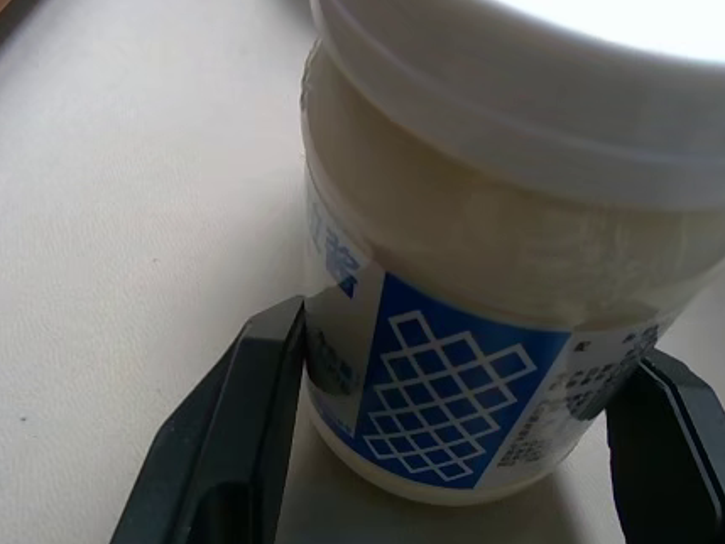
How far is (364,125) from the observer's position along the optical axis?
0.064 metres

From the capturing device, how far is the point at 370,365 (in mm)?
83

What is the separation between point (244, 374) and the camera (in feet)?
0.277

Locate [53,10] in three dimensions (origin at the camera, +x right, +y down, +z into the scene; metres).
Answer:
(-0.092, -0.078, 0.205)

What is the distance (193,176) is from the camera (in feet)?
0.541

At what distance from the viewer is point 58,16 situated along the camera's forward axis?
0.666ft

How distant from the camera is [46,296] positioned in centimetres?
13.9

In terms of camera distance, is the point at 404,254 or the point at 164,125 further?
the point at 164,125

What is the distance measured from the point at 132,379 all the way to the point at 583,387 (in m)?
0.086

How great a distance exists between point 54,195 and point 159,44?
0.216ft

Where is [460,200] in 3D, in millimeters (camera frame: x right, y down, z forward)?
(9, -7, 61)

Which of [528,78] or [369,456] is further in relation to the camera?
[369,456]

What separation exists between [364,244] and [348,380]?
25mm

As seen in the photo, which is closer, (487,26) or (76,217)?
(487,26)

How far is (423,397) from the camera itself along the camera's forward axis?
8.1 centimetres

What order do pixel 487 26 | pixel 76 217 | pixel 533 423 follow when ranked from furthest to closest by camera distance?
pixel 76 217, pixel 533 423, pixel 487 26

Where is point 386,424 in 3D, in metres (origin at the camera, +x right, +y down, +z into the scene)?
(0.003, 0.021, 0.090)

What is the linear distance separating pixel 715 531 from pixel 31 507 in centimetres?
10.3

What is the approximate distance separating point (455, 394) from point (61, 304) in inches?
3.65

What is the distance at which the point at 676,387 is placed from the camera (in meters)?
0.084

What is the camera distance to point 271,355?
88 millimetres

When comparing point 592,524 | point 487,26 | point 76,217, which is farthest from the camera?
point 76,217

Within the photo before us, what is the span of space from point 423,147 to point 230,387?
0.130ft
